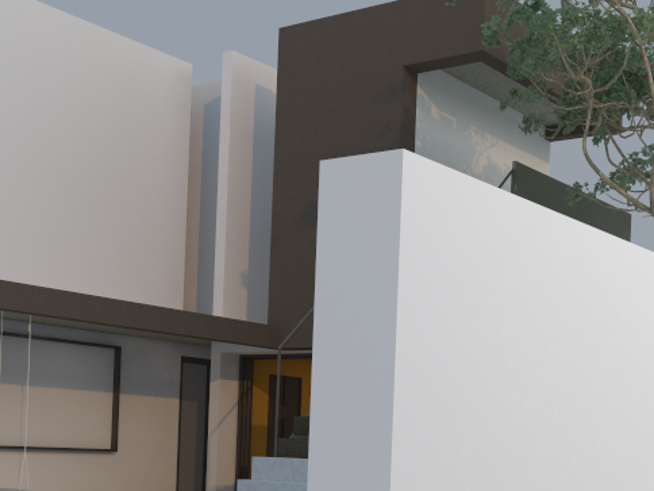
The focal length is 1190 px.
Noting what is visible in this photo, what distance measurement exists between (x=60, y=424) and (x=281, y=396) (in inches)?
129

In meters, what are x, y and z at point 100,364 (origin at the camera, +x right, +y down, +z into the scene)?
(-2.72, 1.41, 14.23)

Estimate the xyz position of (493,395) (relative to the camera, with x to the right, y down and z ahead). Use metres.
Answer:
(0.89, 0.79, 6.33)

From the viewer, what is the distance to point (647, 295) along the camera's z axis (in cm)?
813

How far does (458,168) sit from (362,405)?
8950mm

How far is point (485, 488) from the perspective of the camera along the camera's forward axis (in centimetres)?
621

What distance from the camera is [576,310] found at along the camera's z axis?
7.21 m

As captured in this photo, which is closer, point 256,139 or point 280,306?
point 280,306

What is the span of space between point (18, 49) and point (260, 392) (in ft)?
16.6

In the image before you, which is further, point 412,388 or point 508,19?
point 508,19

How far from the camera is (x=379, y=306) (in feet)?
18.6

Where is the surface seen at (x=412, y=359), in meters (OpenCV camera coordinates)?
(0.41, 0.54, 5.70)

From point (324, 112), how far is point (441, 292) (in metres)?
8.26

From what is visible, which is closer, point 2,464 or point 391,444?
point 391,444

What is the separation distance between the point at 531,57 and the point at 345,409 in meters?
6.06

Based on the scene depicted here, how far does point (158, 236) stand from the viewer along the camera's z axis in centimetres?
1526

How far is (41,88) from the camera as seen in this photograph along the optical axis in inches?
548

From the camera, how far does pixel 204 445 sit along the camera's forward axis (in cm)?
1569

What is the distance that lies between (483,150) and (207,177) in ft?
12.7

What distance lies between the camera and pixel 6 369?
13084 mm

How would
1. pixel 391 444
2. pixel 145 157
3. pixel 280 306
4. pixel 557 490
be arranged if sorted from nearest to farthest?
pixel 391 444
pixel 557 490
pixel 280 306
pixel 145 157

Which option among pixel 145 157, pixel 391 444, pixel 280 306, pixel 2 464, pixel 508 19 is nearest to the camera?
pixel 391 444

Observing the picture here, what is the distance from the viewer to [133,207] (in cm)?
1494
